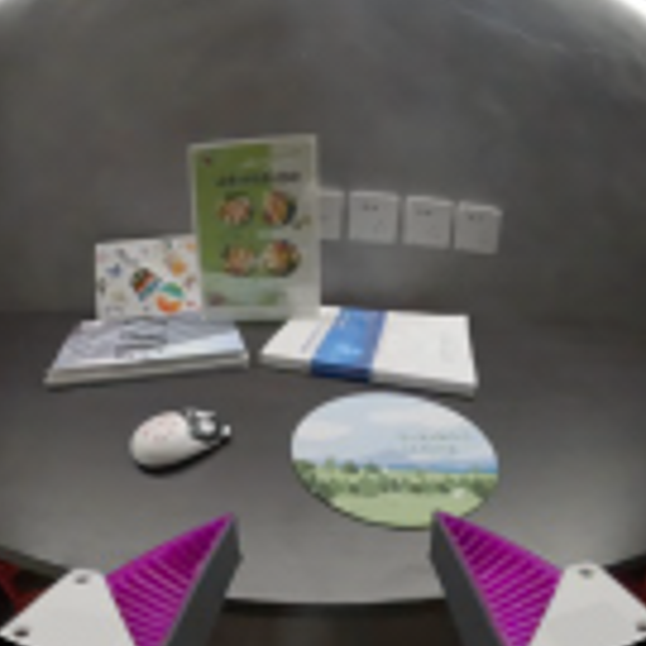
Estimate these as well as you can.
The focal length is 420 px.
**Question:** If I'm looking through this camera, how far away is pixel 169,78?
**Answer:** 0.650 m

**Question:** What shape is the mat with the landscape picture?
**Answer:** The mat is round.

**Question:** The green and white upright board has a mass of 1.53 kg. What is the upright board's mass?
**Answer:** 1.53 kg

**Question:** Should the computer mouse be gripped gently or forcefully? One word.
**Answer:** Gently

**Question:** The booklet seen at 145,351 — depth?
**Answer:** 0.589 m

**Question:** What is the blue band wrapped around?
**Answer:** The white book or box

